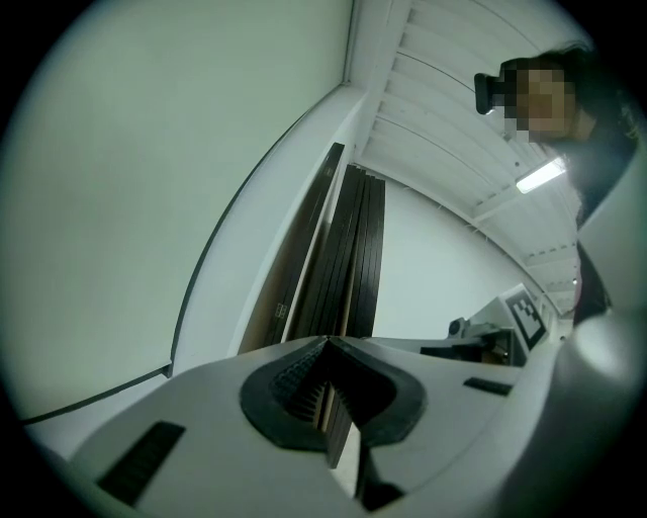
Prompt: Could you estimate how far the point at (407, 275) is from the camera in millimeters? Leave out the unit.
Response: 1752

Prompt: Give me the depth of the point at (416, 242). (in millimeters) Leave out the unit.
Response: 1872

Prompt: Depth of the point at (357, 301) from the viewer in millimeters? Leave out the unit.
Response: 733

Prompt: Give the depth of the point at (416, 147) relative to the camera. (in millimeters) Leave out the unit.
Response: 1516

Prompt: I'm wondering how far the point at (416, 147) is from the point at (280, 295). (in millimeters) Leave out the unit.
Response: 2273

